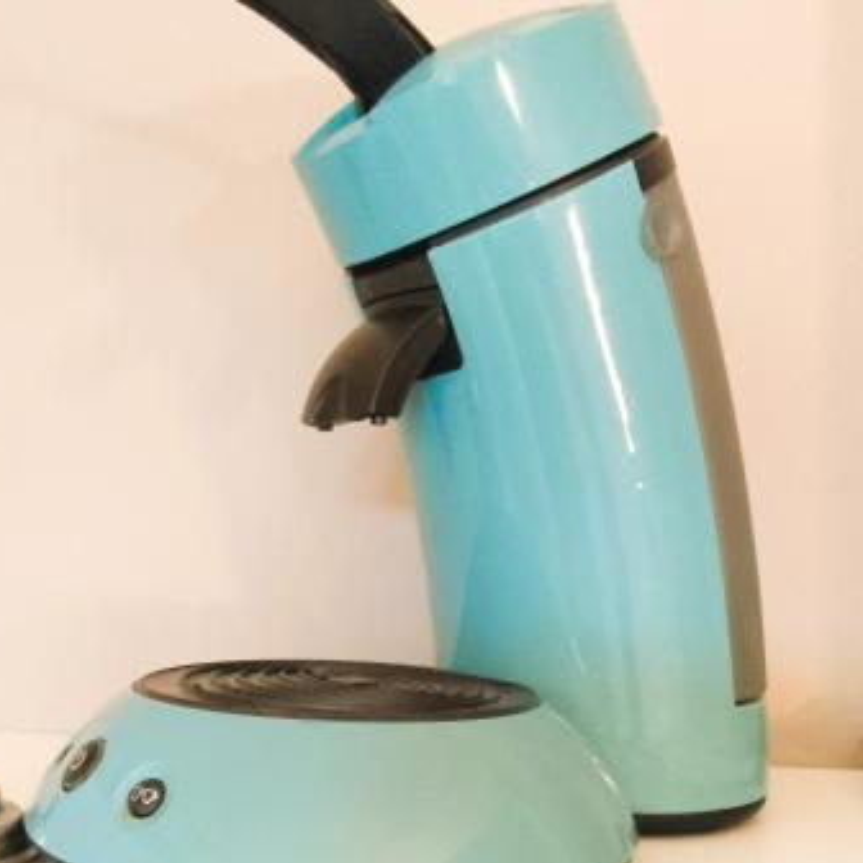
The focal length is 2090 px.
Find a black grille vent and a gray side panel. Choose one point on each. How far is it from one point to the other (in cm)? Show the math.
Black grille vent: at (335, 689), depth ≈ 72.2 cm
Gray side panel: at (715, 419), depth ≈ 75.0 cm
Gap in the image plane ≈ 16.6 cm
Depth gap = 75.0 − 72.2 = 2.8 cm
Total distance = √(gap in the image plane² + depth gap²) = √(16.6² + 2.8²) = 16.8 cm
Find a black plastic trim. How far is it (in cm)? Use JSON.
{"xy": [514, 206], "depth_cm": 71.6}
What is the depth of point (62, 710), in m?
0.979
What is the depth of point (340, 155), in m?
0.729
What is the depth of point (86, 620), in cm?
97.6
